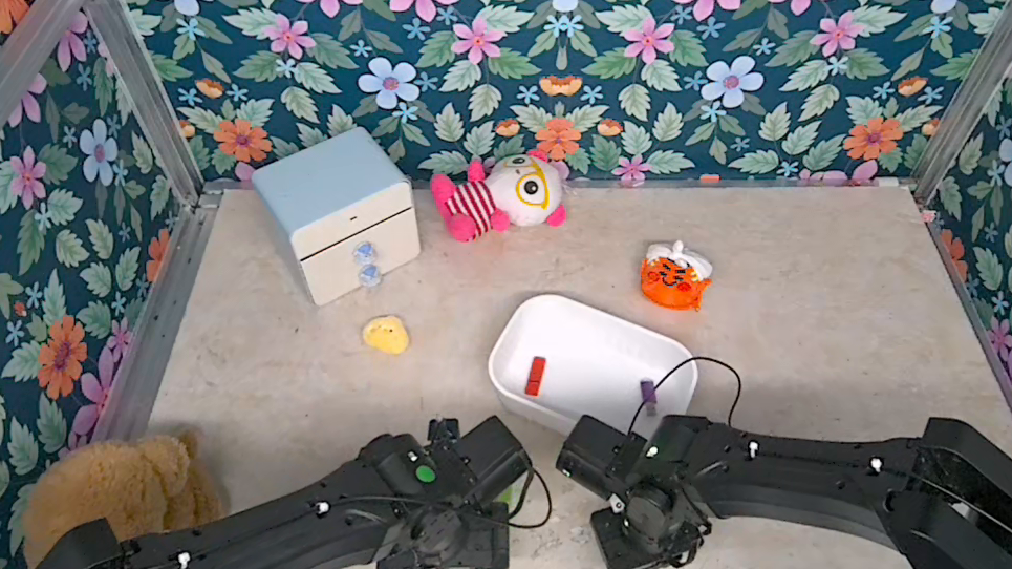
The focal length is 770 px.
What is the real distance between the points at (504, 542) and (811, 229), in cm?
70.8
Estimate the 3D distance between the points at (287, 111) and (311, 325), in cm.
33.3
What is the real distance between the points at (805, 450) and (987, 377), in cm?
62.0
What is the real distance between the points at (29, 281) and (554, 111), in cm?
72.3
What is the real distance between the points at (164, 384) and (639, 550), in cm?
64.6
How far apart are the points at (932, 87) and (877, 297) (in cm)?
32.4
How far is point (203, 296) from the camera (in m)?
1.102
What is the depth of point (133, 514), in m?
0.722
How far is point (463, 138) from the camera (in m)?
1.203
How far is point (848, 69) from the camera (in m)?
1.109
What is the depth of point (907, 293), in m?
1.102
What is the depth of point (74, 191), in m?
0.978
